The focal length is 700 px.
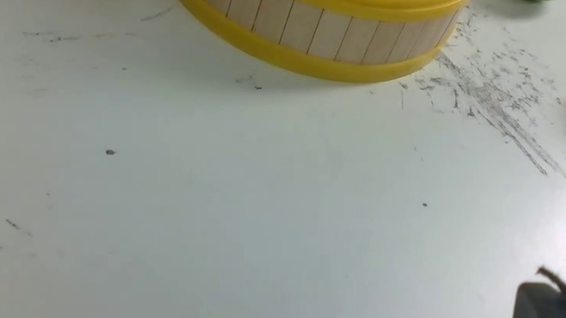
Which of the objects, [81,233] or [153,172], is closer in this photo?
[81,233]

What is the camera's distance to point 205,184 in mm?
371

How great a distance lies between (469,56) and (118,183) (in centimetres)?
28.4

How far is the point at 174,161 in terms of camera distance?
37.6 centimetres

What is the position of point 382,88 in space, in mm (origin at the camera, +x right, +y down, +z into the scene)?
(66, -47, 462)

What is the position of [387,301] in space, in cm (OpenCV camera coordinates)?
(5.3, 7.2, 35.5)

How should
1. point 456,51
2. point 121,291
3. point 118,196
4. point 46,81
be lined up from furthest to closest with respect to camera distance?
point 456,51, point 46,81, point 118,196, point 121,291

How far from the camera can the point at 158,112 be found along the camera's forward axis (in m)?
0.396

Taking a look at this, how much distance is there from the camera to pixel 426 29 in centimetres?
44.9

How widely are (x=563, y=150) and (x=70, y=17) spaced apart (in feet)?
1.090

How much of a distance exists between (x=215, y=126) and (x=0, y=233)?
0.422 ft

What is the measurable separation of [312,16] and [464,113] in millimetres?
130

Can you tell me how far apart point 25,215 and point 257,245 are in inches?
4.37

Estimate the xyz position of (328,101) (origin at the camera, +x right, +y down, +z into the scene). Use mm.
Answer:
(29, -36, 440)

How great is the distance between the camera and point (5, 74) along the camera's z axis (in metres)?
0.384

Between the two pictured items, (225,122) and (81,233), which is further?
(225,122)

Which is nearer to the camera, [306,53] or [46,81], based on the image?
[46,81]

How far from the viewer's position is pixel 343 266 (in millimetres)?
362

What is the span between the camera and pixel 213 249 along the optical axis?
34.7cm

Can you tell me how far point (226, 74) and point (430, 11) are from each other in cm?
13.3

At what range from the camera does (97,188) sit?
0.353 metres

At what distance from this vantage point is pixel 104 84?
1.305ft

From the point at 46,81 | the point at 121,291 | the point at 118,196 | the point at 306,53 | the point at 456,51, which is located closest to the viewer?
the point at 121,291
